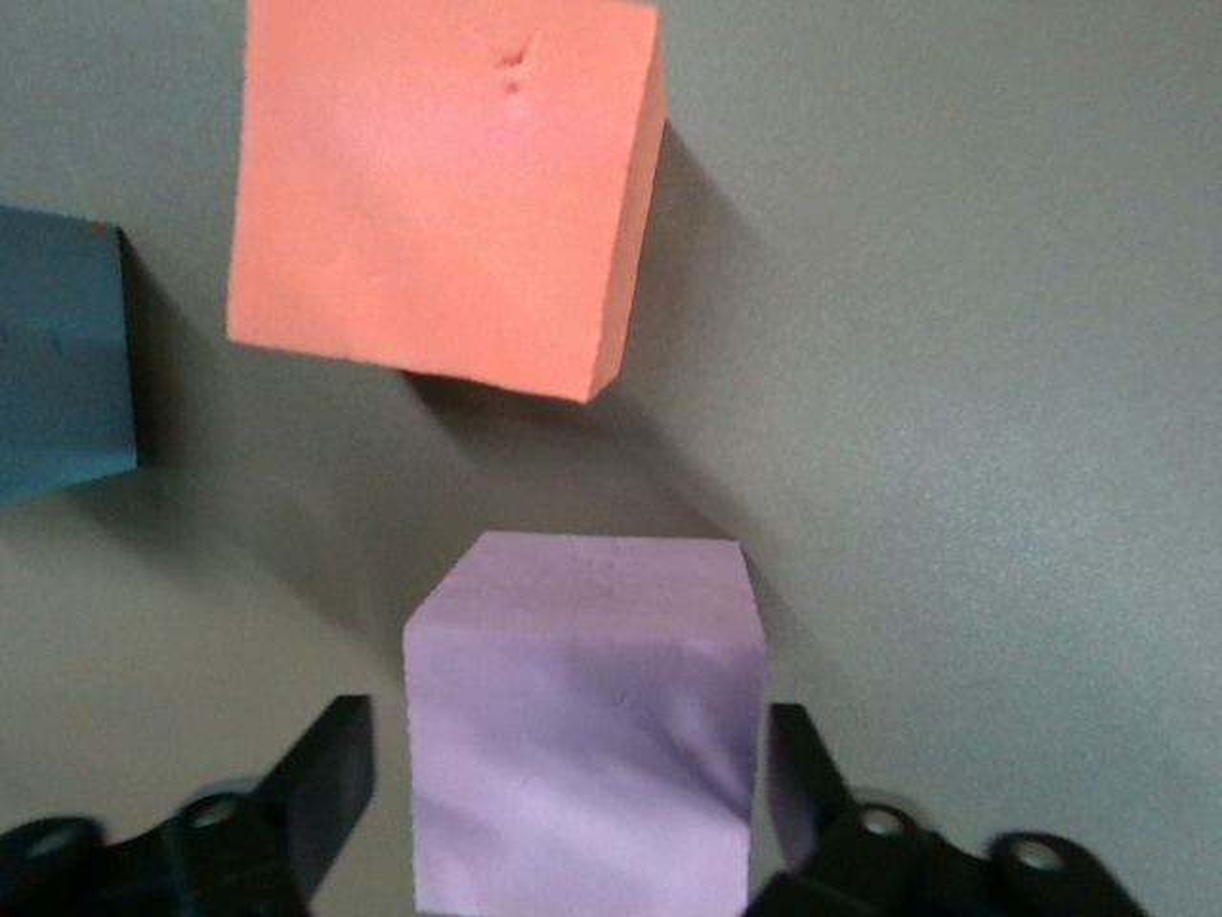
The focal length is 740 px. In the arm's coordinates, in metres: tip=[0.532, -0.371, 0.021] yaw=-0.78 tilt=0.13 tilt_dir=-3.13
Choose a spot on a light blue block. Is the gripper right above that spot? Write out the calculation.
Light blue block: at (65, 383)
Going straight down, the gripper lands at: (570, 746)
Gap right in the picture ~ -0.116 m
Gap up in the picture ~ 0.082 m
Picture right, in the arm's axes = (cos(yaw), sin(yaw)) = (cos(-0.78), sin(-0.78)) = (0.711, -0.703)
Picture up, in the arm's axes = (-sin(yaw), cos(yaw)) = (0.703, 0.711)
Move = gap right * picture right + gap up * picture up = -0.116 * (0.711, -0.703) + 0.082 * (0.703, 0.711) = (-0.025, 0.140) m
Target = tip + move = (0.532, -0.371) + (-0.025, 0.140) = (0.507, -0.231) m
Length of the move = sqrt((-0.025)**2 + 0.140**2) = 0.142 m
Lined up (within 0.02 m)? 0.142 >= 0.02, so no
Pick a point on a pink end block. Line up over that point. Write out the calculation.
Pink end block: at (587, 669)
Going straight down, the gripper lands at: (570, 746)
Gap right in the picture ~ 0.009 m
Gap up in the picture ~ 0.034 m
Picture right, in the arm's axes = (cos(yaw), sin(yaw)) = (cos(-0.78), sin(-0.78)) = (0.711, -0.703)
Picture up, in the arm's axes = (-sin(yaw), cos(yaw)) = (0.703, 0.711)
Move = gap right * picture right + gap up * picture up = 0.009 * (0.711, -0.703) + 0.034 * (0.703, 0.711) = (0.030, 0.018) m
Target = tip + move = (0.532, -0.371) + (0.030, 0.018) = (0.562, -0.353) m
Length of the move = sqrt(0.030**2 + 0.018**2) = 0.035 m
Lined up before the move (within 0.02 m)? 0.035 >= 0.02, so no
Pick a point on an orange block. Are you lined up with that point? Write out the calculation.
Orange block: at (451, 153)
Going straight down, the gripper lands at: (570, 746)
Gap right in the picture ~ -0.010 m
Gap up in the picture ~ 0.118 m
Picture right, in the arm's axes = (cos(yaw), sin(yaw)) = (cos(-0.78), sin(-0.78)) = (0.711, -0.703)
Picture up, in the arm's axes = (-sin(yaw), cos(yaw)) = (0.703, 0.711)
Move = gap right * picture right + gap up * picture up = -0.010 * (0.711, -0.703) + 0.118 * (0.703, 0.711) = (0.076, 0.091) m
Target = tip + move = (0.532, -0.371) + (0.076, 0.091) = (0.608, -0.280) m
Length of the move = sqrt(0.076**2 + 0.091**2) = 0.119 m
Lined up (within 0.02 m)? 0.119 >= 0.02, so no
